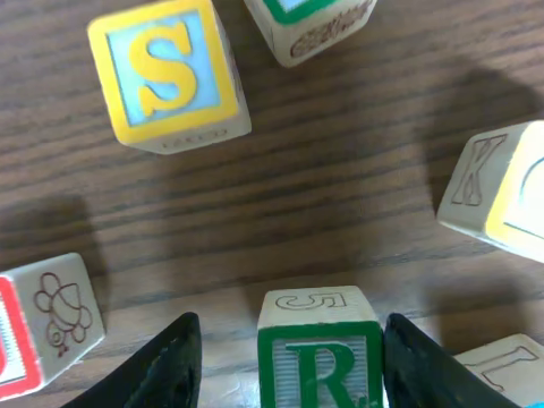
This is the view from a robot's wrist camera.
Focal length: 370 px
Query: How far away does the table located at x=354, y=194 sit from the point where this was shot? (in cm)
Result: About 11.4 cm.
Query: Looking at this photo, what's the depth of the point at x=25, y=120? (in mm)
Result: About 119 mm.
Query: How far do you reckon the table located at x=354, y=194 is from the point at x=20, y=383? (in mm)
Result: About 101 mm.
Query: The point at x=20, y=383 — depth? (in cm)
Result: About 9.2 cm.
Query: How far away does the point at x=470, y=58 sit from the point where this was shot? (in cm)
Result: About 11.0 cm.
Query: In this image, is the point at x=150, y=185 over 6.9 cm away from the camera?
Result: Yes.
